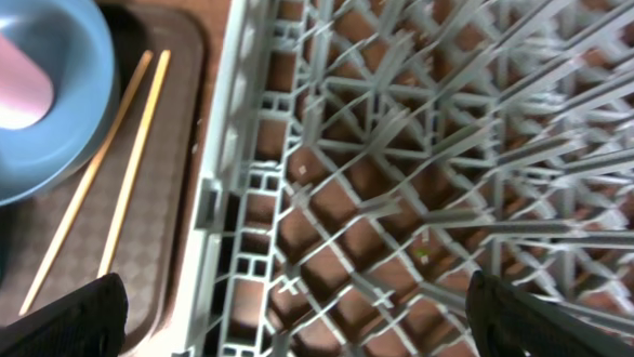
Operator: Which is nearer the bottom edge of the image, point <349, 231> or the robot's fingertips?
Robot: The robot's fingertips.
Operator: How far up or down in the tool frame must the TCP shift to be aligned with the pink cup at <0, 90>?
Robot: Up: 2.2 centimeters.
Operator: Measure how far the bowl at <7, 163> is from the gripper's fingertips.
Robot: 32.2 centimeters.
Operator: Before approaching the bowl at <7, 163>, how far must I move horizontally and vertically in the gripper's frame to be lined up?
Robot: Left: 24.5 centimeters, down: 4.6 centimeters.
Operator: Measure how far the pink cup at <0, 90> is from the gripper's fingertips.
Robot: 27.4 centimeters.
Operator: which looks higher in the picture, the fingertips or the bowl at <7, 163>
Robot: The bowl at <7, 163>.
